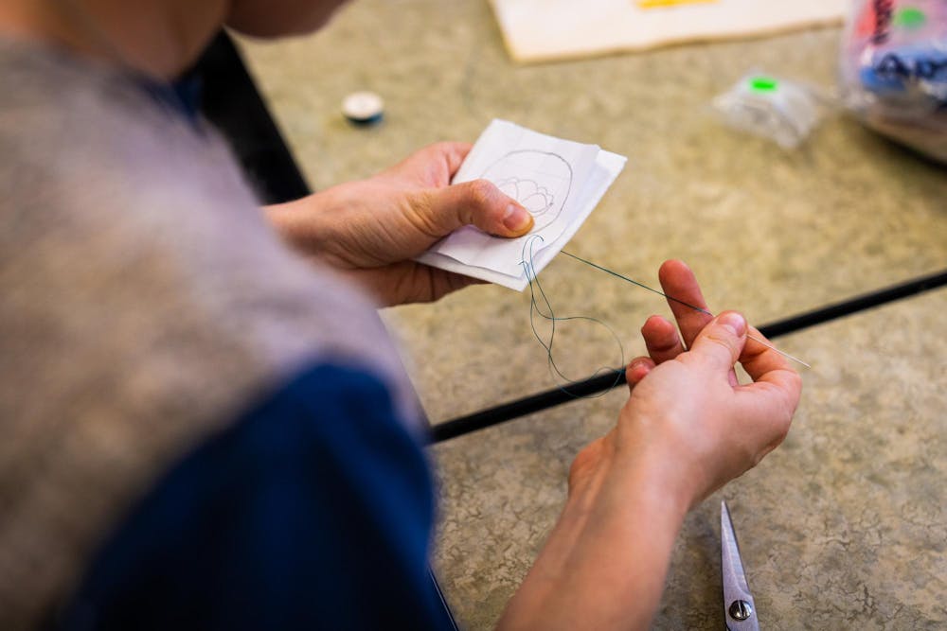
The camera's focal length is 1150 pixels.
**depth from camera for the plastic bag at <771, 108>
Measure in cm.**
94.2 cm from the camera.

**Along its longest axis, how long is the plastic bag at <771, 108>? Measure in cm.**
My estimate is 9.0 cm.

